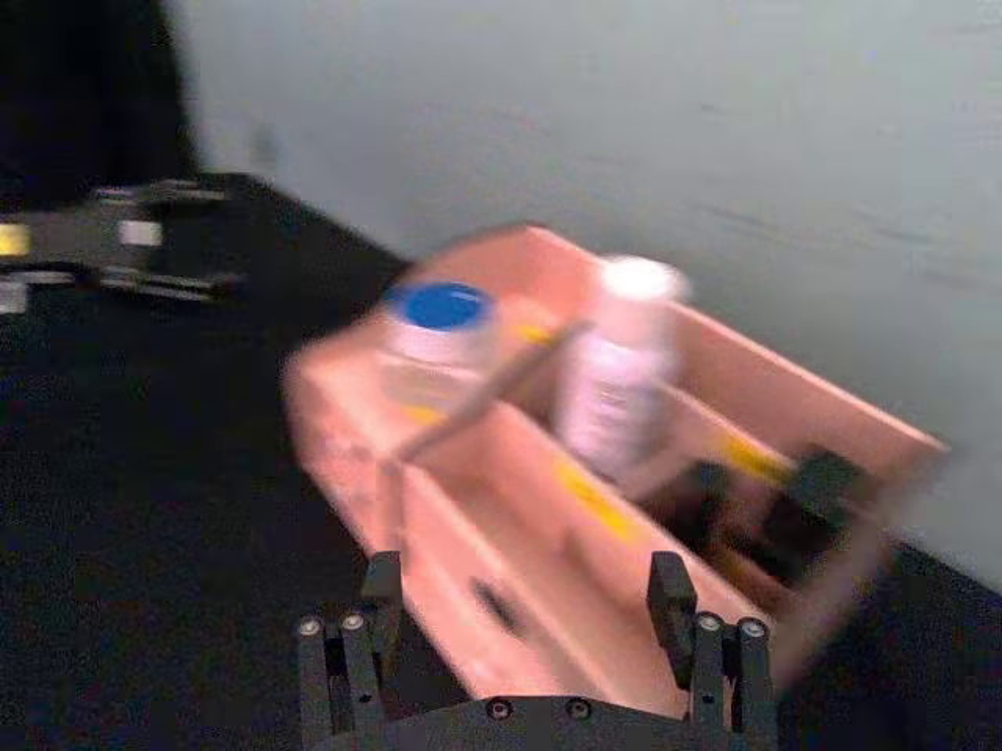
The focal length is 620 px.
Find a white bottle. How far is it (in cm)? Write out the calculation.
Pixel: (620, 363)
Endpoints: (571, 352), (670, 382)
Size in pixels = sqrt((670 - 571)^2 + (382 - 352)^2) = 103 px
Real size ≈ 4.5 cm
Depth = focal length * real size / size in pixels = 620 * 4.5 / 103 = 27.1 cm
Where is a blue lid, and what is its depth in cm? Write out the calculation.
Pixel: (443, 305)
Endpoints: (392, 306), (490, 306)
Size in pixels = 490 - 392 = 98 px
Real size ≈ 5.2 cm
Depth = focal length * real size / size in pixels = 620 * 5.2 / 98 = 32.9 cm
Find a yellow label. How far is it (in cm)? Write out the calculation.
Pixel: (572, 477)
Endpoints: (557, 463), (631, 537)
Size in pixels = sqrt((631 - 557)^2 + (537 - 463)^2) = 105 px
Real size ≈ 4.8 cm
Depth = focal length * real size / size in pixels = 620 * 4.8 / 105 = 28.3 cm
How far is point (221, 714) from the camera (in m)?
0.288
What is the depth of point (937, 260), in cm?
32.4
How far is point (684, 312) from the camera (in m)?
0.345
